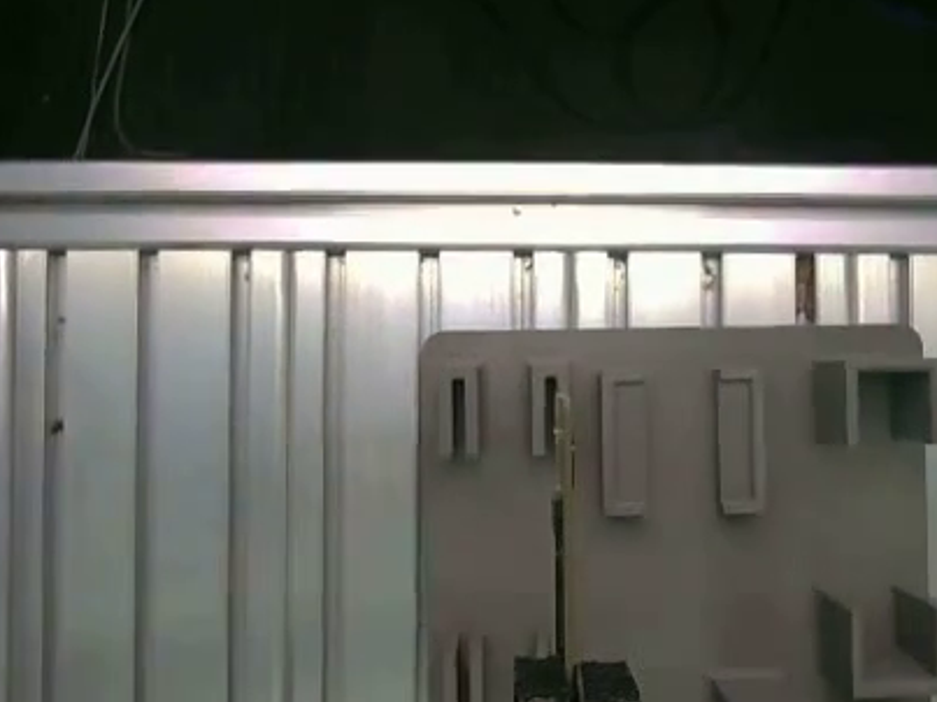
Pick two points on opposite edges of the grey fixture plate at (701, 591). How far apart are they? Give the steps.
Actual size: about 20.8 cm
Opposite edges: (421, 559), (926, 559)
Apparent size = 926 - 421 = 505 px
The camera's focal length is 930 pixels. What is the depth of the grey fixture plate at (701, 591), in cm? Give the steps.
Depth = focal length * actual size / apparent size = 930 * 20.8 / 505 = 38.3 cm
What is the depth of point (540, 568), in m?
0.379
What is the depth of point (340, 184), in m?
0.390
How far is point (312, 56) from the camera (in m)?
1.224
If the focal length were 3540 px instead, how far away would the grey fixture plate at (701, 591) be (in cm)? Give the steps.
Depth = focal length * actual size / apparent size = 3540 * 20.8 / 505 = 145.8 cm
